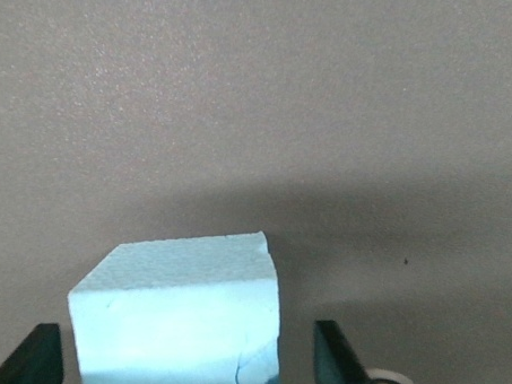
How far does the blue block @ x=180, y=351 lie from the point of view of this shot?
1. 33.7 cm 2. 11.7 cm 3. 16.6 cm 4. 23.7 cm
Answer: 2
